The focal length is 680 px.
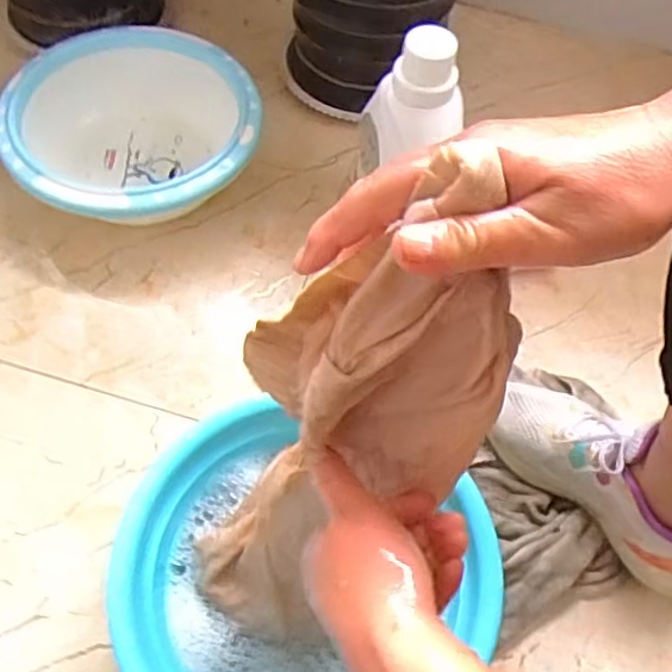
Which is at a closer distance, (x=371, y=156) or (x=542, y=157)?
(x=542, y=157)

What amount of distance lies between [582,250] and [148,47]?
2.580ft

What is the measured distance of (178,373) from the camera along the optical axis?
0.745 metres

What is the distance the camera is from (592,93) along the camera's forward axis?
102.0 centimetres

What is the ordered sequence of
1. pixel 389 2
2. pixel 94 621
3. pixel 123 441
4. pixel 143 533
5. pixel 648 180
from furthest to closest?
1. pixel 389 2
2. pixel 123 441
3. pixel 94 621
4. pixel 143 533
5. pixel 648 180

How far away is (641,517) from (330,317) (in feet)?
1.252

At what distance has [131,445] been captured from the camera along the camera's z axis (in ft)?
2.301

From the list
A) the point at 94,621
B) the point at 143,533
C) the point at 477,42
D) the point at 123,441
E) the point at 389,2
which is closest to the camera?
the point at 143,533

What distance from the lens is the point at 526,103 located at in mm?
1017

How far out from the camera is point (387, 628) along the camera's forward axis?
0.903 feet

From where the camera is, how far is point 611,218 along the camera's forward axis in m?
0.244

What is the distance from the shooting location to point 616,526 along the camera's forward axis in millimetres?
627

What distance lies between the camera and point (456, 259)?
251mm

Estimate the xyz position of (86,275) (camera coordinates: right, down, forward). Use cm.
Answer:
(-29.3, -7.0, 81.0)

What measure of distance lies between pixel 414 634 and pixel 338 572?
0.151ft

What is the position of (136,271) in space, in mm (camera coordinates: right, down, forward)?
(-234, -76, 808)

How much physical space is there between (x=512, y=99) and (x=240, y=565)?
0.780m

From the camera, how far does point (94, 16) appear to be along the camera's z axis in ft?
3.071

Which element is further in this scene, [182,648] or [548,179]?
[182,648]

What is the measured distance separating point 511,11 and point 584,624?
90.6 centimetres

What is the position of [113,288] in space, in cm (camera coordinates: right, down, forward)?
(-25.8, -5.4, 80.0)

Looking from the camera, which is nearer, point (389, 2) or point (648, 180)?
point (648, 180)

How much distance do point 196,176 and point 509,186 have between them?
1.870ft
